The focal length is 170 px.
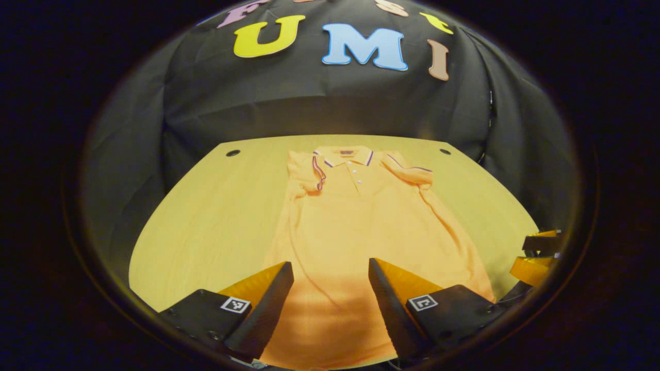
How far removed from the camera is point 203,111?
550 millimetres

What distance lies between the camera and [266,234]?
256 mm

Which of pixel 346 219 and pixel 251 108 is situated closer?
pixel 346 219

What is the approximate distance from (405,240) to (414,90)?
0.720 m

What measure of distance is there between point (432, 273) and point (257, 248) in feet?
0.909

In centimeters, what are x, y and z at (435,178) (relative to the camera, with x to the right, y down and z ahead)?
(31.3, -3.9, 41.3)

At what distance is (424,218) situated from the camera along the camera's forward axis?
0.278 m

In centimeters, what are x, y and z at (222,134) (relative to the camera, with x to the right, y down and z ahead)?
(-53.8, -31.6, 65.6)

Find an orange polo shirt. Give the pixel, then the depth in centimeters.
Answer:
(350, 232), 26.1 centimeters

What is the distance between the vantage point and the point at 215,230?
0.251m

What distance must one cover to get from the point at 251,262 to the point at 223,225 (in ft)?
0.365

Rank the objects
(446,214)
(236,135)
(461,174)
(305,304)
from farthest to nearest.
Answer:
(236,135) > (461,174) > (446,214) > (305,304)

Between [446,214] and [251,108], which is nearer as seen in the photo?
[446,214]

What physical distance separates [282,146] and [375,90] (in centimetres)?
46.8

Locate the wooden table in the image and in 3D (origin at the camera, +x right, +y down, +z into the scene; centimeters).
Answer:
(207, 221), at (-25.2, 7.5, 26.4)

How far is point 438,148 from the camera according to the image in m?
0.622

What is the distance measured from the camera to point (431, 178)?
0.334 meters

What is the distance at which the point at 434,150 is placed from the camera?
602 millimetres

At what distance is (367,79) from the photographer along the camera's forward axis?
1.735 feet
